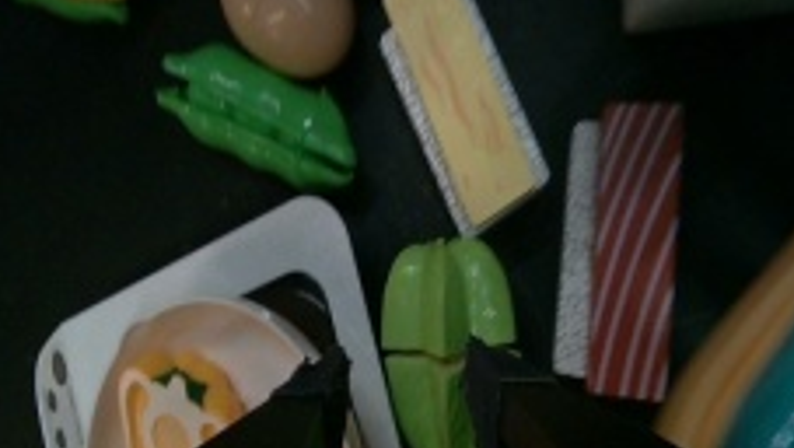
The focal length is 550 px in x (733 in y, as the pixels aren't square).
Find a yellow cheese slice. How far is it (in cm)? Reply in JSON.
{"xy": [463, 85], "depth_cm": 20.5}
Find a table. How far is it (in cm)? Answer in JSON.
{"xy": [57, 246], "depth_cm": 28.5}
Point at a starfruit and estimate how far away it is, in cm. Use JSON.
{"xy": [442, 358], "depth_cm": 20.1}
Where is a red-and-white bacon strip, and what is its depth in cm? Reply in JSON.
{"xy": [620, 211], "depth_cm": 19.1}
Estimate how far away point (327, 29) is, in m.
0.220
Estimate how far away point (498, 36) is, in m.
0.225
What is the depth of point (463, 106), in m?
0.205
